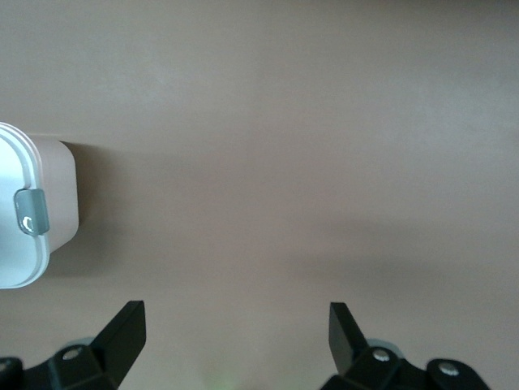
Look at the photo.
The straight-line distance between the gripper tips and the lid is 16.5 inches.
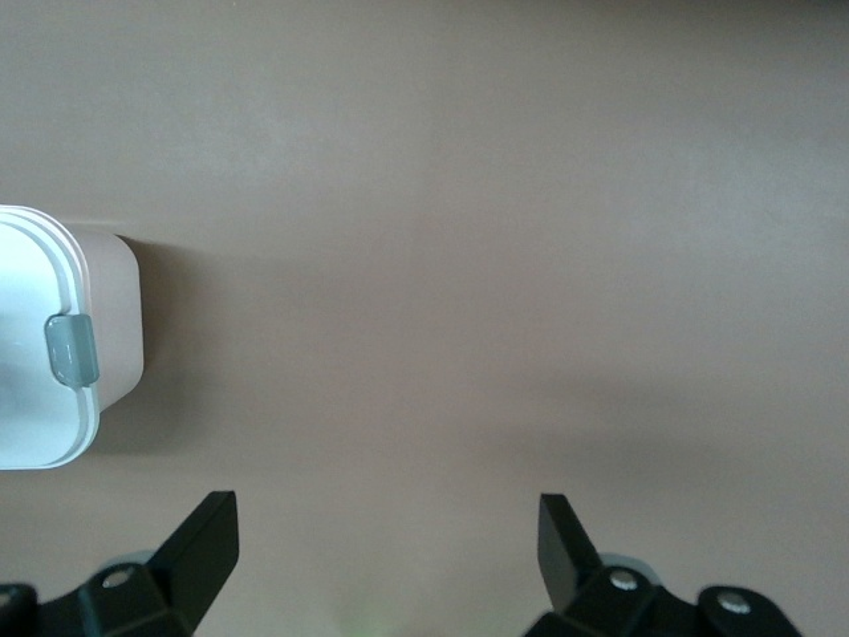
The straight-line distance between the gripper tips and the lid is 17.0 inches.
